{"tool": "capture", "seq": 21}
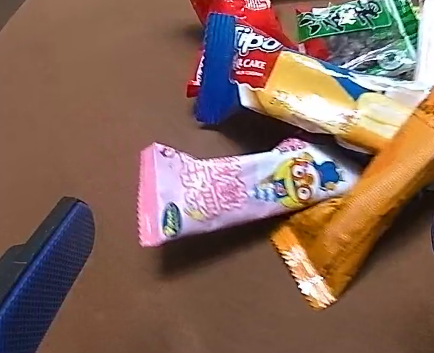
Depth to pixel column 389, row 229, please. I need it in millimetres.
Close to 192 millimetres.

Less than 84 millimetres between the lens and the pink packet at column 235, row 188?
Nope.

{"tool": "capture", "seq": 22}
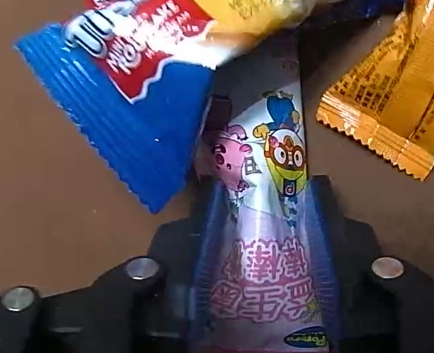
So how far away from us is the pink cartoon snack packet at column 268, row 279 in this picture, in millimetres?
Depth: 107 millimetres.

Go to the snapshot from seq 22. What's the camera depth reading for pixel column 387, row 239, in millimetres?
Roughly 119 millimetres.

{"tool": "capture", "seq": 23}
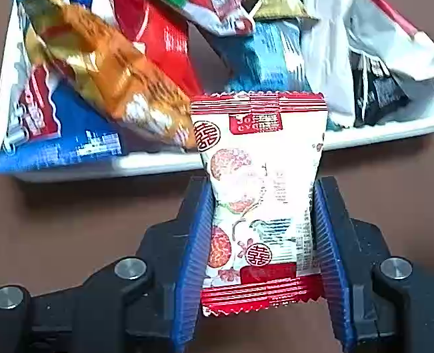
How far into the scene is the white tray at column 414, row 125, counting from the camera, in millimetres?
251 millimetres, roughly.

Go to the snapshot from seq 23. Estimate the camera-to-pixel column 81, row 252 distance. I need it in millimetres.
217 millimetres from the camera.

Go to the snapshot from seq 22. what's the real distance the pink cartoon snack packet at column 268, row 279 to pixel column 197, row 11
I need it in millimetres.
Roughly 73 millimetres.

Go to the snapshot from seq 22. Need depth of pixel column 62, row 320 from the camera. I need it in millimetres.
Maybe 77 millimetres.

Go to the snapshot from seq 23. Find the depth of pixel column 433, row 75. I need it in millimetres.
I'd say 239 millimetres.

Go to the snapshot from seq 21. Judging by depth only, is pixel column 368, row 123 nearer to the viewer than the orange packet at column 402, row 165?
Nope.

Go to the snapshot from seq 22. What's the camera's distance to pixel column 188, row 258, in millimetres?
Roughly 89 millimetres from the viewpoint.

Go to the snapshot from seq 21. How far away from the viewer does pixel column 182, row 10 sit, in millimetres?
Around 350 millimetres.

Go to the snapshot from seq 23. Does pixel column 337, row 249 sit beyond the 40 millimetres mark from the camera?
Yep.

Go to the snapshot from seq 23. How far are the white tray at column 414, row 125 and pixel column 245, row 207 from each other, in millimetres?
I'd say 183 millimetres.

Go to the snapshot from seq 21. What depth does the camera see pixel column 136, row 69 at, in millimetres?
It's 309 millimetres away.

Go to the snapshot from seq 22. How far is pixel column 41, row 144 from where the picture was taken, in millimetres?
It's about 170 millimetres away.

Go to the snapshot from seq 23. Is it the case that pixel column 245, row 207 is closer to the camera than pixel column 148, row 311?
Nope.

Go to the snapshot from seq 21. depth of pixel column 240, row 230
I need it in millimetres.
Depth: 208 millimetres.

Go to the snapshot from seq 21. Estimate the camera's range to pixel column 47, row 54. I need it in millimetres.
Looks like 345 millimetres.

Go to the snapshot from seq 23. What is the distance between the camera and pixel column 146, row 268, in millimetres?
Pixel column 146, row 268 sits about 85 millimetres away.

